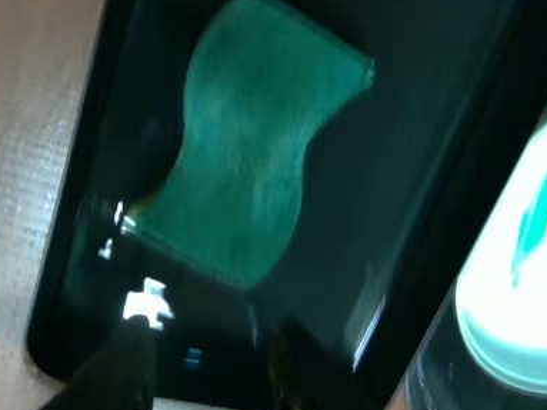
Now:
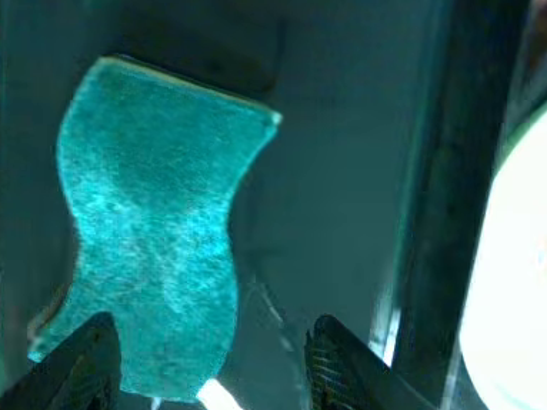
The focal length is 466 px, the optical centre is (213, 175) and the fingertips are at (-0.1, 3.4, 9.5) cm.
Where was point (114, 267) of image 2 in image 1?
[214, 169]
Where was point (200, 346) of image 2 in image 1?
[264, 248]
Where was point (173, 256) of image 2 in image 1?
[265, 169]
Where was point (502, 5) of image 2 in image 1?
out of view
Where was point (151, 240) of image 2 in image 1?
[252, 152]
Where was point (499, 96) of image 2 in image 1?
[540, 97]
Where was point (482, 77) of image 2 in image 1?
[527, 79]
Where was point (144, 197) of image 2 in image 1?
[256, 115]
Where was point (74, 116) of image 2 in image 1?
[217, 27]
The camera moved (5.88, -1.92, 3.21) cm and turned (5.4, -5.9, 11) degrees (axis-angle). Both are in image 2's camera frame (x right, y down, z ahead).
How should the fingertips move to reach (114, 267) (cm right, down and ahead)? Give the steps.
Match in image 1: (214, 169)
Lens distortion: small
Corrected for the turn = (214, 169) rotated by (-5.4, 5.9, -11) degrees = (265, 208)
Shift in x = 265 - 114 = 151 px
Pixels from centre = 265 - 213 = 52 px
Depth = (focal length × move right - pixels from centre × move ahead) / shift = (466 × 5.88 - 52 × 3.21) / 151 = (2740.08 - 166.92) / 151 = 2573.16 / 151 = 17.0 cm
Right of the camera = (x - centre x) × depth / focal length = (114 - 213) × 17.0 / 466 = -3.6 cm
Down from the camera = (y - centre y) × depth / focal length = (267 - 175) × 17.0 / 466 = 3.4 cm
Offset = (right, down, depth) - fingertips = (-3.6, 3.4, 17.0) - (-0.1, 3.4, 9.5) = (-3.5, 0.0, 7.5) cm
Would the fingertips close on that exact spot? no
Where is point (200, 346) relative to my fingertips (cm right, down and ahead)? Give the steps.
Match in image 1: (264, 248)
Lens distortion: small
Corrected for the turn = (264, 248) rotated by (-5.4, 5.9, -11) degrees = (332, 279)
Shift in x = 332 - 200 = 132 px
Pixels from centre = 332 - 213 = 119 px
Depth = (focal length × move right - pixels from centre × move ahead) / shift = (466 × 5.88 - 119 × 3.21) / 132 = (2740.08 - 381.99) / 132 = 2358.09 / 132 = 17.9 cm
Right of the camera = (x - centre x) × depth / focal length = (200 - 213) × 17.9 / 466 = -0.5 cm
Down from the camera = (y - centre y) × depth / focal length = (346 - 175) × 17.9 / 466 = 6.6 cm
Offset = (right, down, depth) - fingertips = (-0.5, 6.6, 17.9) - (-0.1, 3.4, 9.5) = (-0.4, 3.2, 8.4) cm
Would the fingertips close on that exact spot? no
